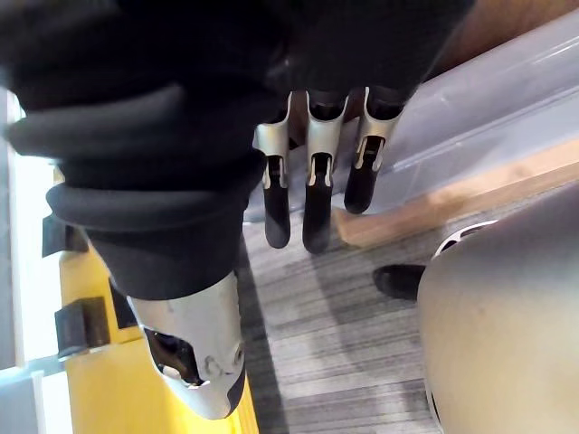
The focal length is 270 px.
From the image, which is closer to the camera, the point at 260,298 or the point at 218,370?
the point at 218,370

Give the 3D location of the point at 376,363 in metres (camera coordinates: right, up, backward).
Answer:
(0.200, -0.286, -0.578)

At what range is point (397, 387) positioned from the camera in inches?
21.94

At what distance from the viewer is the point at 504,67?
104 millimetres

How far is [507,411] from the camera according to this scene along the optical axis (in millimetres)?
79

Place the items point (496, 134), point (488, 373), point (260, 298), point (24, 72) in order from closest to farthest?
point (24, 72)
point (488, 373)
point (496, 134)
point (260, 298)

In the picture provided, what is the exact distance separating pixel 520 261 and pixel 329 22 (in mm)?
93

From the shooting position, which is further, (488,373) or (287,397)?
(287,397)

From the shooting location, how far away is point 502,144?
0.149 m

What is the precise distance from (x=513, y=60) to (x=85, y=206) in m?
0.148

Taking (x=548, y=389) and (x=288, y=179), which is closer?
(x=548, y=389)

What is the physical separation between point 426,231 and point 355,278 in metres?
0.178

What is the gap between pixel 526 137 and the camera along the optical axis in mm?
152

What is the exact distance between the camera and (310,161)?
0.125 m

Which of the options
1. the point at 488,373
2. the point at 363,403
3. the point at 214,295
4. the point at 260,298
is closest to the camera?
the point at 214,295

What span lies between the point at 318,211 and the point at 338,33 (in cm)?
8.6

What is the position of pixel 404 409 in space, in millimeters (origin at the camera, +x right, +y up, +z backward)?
(245, -364, -547)

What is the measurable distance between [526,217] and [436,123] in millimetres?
50

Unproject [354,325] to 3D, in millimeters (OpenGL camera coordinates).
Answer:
(159, -218, -607)

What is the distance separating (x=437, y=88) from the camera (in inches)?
4.39

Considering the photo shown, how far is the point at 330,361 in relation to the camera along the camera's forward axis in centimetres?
61.9

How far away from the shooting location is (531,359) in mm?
76

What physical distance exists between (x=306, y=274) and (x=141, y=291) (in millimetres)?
623
